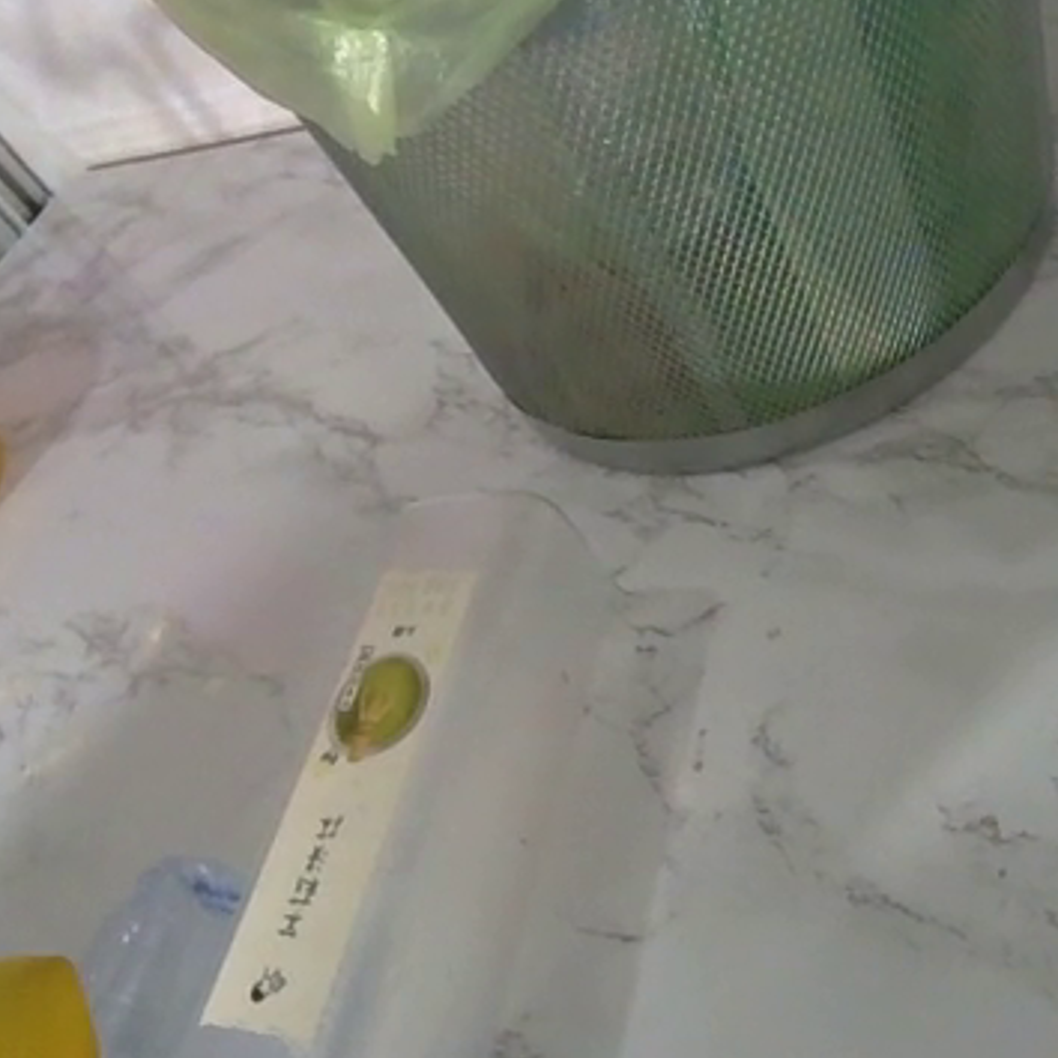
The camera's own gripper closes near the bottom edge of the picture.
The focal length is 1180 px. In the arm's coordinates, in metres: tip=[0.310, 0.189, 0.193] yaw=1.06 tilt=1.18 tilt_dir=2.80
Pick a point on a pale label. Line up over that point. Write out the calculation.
Pale label: pixel (330, 856)
Spot straight below the gripper: below the picture
Gap right in the picture ≈ -0.131 m
Gap up in the picture ≈ 0.095 m
Picture right, in the arm's axes = (cos(yaw), sin(yaw)) = (cos(1.06), sin(1.06)) = (0.489, 0.872)
Picture up, in the arm's axes = (-sin(yaw), cos(yaw)) = (-0.872, 0.489)
Move = gap right × picture right + gap up × picture up = -0.131 × (0.489, 0.872) + 0.095 × (-0.872, 0.489) = (-0.147, -0.068) m
Goal = tip + move = (0.310, 0.189) + (-0.147, -0.068) = (0.163, 0.121) m
Distance to move = √((-0.147)² + (-0.068)²) = 0.162 m
Lined up before moving (within 0.02 m)? 0.162 ≥ 0.02, so no
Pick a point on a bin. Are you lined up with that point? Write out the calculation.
Bin: pixel (724, 204)
Spot straight below the gripper: below the picture
Gap right in the picture ≈ -0.014 m
Gap up in the picture ≈ 0.232 m
Picture right, in the arm's axes = (cos(yaw), sin(yaw)) = (cos(1.06), sin(1.06)) = (0.489, 0.872)
Picture up, in the arm's axes = (-sin(yaw), cos(yaw)) = (-0.872, 0.489)
Move = gap right × picture right + gap up × picture up = -0.014 × (0.489, 0.872) + 0.232 × (-0.872, 0.489) = (-0.209, 0.101) m
Goal = tip + move = (0.310, 0.189) + (-0.209, 0.101) = (0.101, 0.290) m
Distance to move = √((-0.209)² + 0.101²) = 0.232 m
Lined up (within 0.02 m)? 0.232 ≥ 0.02, so no
